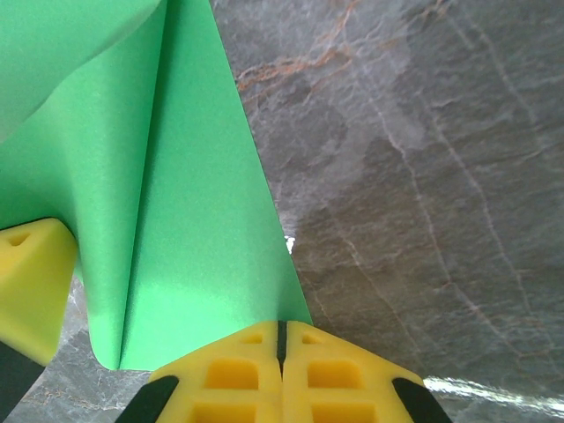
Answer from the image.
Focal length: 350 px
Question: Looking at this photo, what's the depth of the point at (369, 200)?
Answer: 0.069 metres.

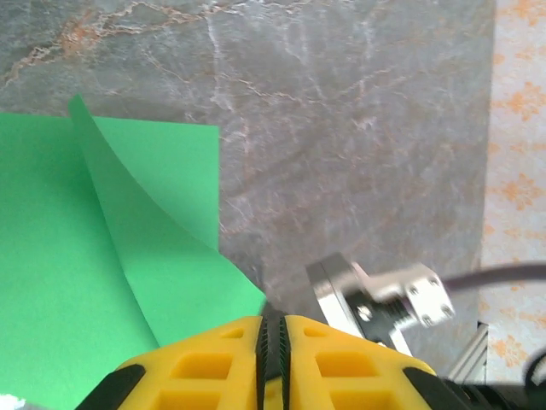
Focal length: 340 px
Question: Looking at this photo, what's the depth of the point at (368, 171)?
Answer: 0.275 metres.

